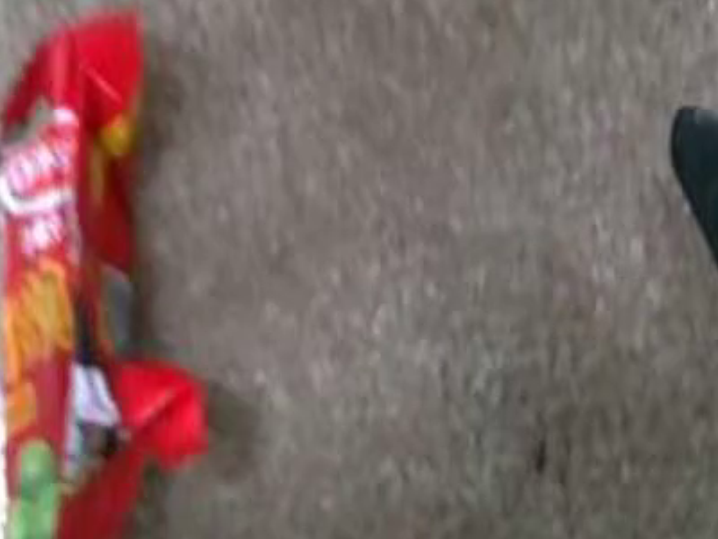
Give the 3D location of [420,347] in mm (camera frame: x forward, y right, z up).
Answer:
(151, 10, -9)

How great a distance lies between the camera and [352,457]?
15.0 cm

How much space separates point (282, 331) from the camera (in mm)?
149

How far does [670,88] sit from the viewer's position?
154 millimetres

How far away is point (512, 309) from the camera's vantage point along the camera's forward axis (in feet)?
0.498

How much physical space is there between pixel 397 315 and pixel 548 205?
2.9 cm

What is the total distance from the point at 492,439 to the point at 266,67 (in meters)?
0.060

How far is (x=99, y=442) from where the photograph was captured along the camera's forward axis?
0.131m

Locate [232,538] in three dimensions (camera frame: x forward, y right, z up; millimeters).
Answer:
(148, -22, -33)

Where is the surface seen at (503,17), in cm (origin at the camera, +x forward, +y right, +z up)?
(15.2, 2.4, 3.3)

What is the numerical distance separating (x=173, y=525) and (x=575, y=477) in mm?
66

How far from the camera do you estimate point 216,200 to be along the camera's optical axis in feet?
0.488

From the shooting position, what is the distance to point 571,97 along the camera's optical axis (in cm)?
15.3

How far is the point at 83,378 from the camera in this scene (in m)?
0.131

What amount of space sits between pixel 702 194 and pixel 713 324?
0.040 meters

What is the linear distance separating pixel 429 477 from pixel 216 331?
0.039m

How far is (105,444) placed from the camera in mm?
131
